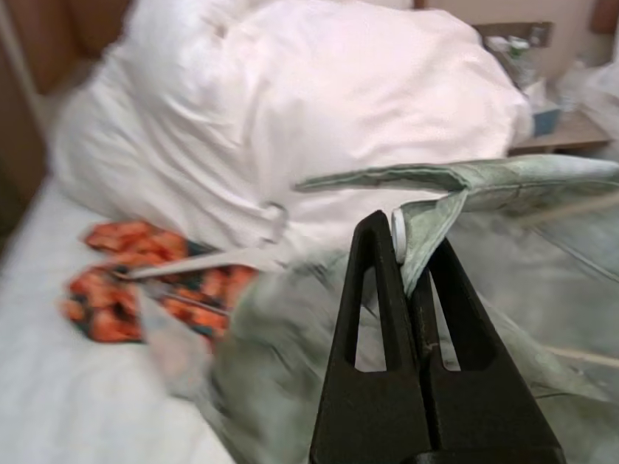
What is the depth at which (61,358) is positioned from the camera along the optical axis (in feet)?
2.75

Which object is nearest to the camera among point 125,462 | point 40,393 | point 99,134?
point 125,462

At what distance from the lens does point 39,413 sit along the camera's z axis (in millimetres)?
758

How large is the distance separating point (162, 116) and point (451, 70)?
62.2 centimetres

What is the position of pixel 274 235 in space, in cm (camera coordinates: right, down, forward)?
(-6.5, 0.8, 92.5)

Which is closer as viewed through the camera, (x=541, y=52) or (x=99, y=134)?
(x=99, y=134)

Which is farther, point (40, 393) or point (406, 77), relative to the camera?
point (406, 77)

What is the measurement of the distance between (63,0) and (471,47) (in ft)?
3.70

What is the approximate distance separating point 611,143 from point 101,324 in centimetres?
154.6

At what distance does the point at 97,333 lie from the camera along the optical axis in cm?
84.9

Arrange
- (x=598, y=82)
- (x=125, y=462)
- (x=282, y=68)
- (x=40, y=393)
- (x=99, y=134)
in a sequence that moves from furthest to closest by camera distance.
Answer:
(x=598, y=82) > (x=99, y=134) > (x=282, y=68) > (x=40, y=393) > (x=125, y=462)

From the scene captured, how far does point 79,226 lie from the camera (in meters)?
1.10

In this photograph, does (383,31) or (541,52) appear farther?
(541,52)

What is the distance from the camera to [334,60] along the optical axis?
943 mm

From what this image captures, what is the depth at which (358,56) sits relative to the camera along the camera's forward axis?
95.9cm

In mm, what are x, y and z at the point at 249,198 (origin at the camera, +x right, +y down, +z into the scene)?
(-113, -63, 929)

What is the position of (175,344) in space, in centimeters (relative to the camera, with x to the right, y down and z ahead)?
(-22.5, 19.2, 81.9)

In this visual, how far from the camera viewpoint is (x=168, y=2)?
3.194ft

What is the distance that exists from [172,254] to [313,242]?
11.20 inches

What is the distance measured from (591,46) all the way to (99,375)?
193.0 centimetres

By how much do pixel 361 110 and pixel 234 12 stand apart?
359 millimetres

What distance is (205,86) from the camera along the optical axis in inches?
34.96

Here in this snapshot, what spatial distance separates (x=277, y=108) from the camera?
896 mm
